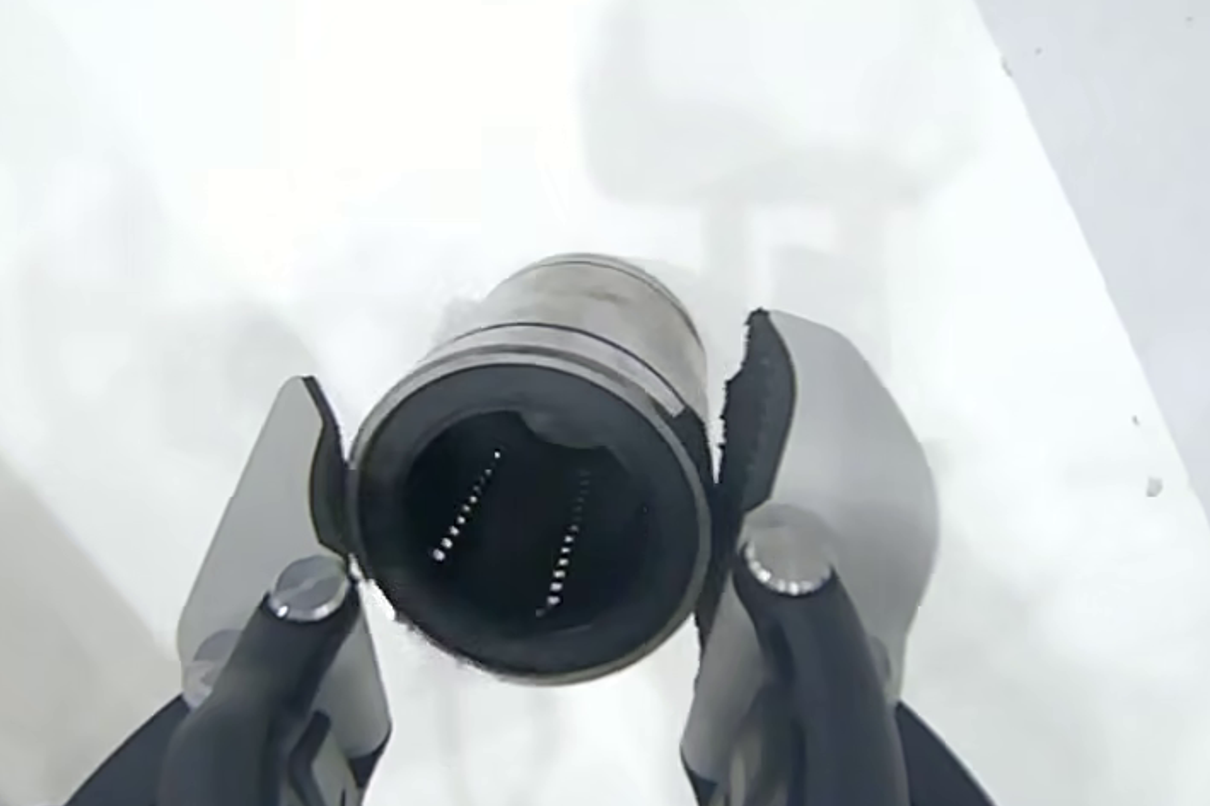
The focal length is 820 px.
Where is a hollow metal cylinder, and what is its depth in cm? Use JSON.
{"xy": [533, 480], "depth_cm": 12.0}
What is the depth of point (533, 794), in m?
0.21
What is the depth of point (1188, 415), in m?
0.72
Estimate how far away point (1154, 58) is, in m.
0.64
